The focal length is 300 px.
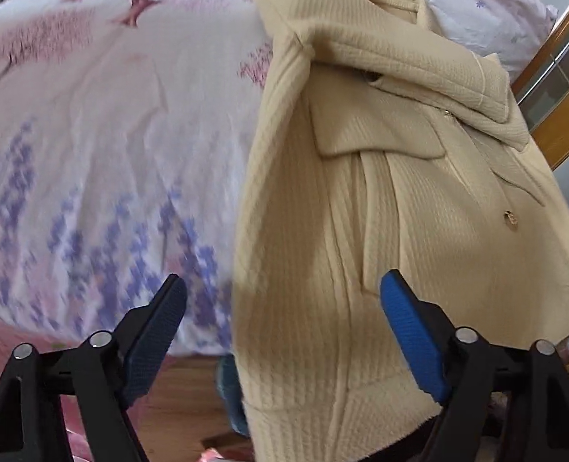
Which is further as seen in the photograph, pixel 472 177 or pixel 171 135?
pixel 472 177

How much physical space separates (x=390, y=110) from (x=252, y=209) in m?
0.20

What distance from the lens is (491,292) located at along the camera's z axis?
19.0 centimetres

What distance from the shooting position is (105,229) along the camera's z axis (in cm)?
12.4

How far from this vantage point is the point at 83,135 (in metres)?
0.14

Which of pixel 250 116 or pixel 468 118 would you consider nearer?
pixel 250 116

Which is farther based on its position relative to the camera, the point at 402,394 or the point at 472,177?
the point at 472,177

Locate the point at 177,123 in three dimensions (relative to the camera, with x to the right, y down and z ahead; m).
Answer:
(-0.067, -0.065, 0.171)

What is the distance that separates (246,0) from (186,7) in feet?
0.39

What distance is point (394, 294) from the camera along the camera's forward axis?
4.08 inches

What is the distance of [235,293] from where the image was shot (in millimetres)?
125

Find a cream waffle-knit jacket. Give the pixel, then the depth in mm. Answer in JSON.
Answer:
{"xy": [383, 182], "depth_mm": 189}

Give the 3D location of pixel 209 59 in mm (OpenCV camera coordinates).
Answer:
(-64, -143, 219)

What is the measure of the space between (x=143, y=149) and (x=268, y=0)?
9.11 inches

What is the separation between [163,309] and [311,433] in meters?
0.09

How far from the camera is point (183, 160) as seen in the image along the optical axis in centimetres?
16.0

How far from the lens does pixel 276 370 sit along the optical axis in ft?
0.39

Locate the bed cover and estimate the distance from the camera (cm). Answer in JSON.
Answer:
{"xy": [90, 99], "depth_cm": 15.3}

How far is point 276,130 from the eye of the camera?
0.499 feet
